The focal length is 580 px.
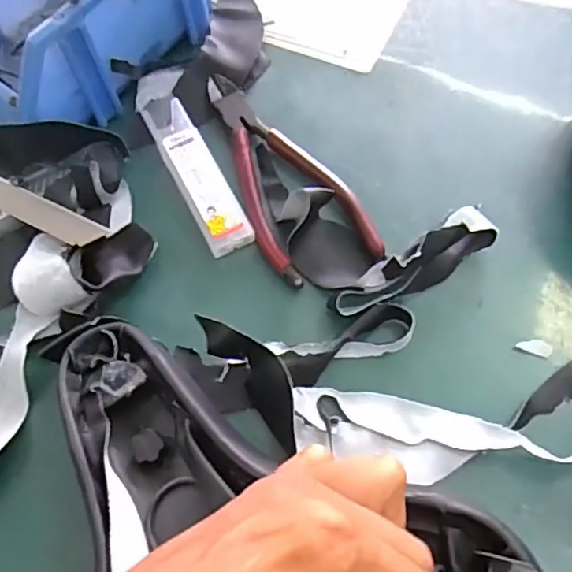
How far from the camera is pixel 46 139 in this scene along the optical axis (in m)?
0.336

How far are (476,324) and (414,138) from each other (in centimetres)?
12.3

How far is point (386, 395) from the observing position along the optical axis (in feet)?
0.929

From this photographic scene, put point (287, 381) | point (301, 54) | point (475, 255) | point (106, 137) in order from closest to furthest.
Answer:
point (287, 381) → point (475, 255) → point (106, 137) → point (301, 54)

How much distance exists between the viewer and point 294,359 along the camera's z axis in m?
0.291

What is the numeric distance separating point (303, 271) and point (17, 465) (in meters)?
0.172

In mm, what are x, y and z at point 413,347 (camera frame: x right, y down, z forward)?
(64, 31, 294)

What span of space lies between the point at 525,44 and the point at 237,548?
0.366 m

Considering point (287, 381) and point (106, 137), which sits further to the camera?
point (106, 137)

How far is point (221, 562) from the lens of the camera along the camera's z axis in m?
0.145

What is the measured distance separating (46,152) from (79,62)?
54mm

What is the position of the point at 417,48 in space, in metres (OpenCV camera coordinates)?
(0.087, -0.157, 0.387)

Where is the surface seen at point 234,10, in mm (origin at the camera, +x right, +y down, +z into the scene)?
(-36, -190, 403)

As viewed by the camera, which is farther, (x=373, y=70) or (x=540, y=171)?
(x=373, y=70)

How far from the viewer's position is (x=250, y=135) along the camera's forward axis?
0.354 m

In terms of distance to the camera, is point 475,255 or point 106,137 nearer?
point 475,255

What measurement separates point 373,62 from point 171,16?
0.443ft

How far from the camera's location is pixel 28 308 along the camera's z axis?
11.88 inches

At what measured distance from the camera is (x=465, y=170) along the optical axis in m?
0.342

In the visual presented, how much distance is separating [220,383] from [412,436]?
0.095m

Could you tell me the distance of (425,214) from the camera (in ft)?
1.096

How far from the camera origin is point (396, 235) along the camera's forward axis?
32.9 centimetres

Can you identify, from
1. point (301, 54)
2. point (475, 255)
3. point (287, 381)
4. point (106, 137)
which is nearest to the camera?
point (287, 381)
